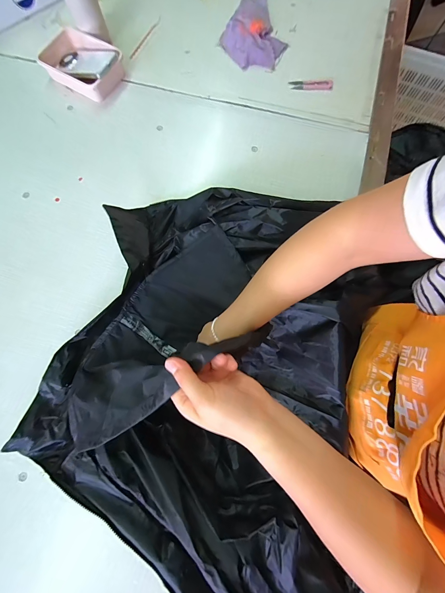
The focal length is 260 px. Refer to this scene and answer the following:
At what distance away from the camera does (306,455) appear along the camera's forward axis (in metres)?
0.241

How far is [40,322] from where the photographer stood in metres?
0.489

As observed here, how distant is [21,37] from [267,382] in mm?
1046

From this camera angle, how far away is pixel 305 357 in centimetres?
43.7

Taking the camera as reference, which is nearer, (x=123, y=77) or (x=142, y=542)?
(x=142, y=542)

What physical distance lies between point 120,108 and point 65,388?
0.616 meters

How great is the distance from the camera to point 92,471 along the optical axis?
15.72 inches

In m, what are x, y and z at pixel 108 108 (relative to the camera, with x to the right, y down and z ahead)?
(-0.267, -0.439, 0.604)

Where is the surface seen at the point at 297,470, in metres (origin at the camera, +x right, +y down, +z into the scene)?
(0.067, 0.155, 0.230)

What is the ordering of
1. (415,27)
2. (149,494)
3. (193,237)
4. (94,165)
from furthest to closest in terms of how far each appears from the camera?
(415,27) > (94,165) > (193,237) > (149,494)

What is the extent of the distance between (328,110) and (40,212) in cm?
67.3

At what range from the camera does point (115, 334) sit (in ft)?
1.489

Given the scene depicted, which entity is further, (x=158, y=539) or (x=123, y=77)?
(x=123, y=77)

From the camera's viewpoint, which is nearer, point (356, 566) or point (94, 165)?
point (356, 566)

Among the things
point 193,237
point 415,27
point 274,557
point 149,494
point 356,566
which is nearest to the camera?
point 356,566

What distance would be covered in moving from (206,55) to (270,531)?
37.50 inches

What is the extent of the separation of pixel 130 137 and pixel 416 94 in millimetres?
1592

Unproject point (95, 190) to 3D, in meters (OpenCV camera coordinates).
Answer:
(-0.275, -0.229, 0.559)

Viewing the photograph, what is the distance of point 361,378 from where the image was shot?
40.1 cm

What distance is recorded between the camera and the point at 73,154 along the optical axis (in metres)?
0.577

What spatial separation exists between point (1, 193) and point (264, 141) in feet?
1.901

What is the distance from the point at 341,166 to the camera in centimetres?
56.0

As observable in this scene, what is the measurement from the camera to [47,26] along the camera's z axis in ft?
2.220
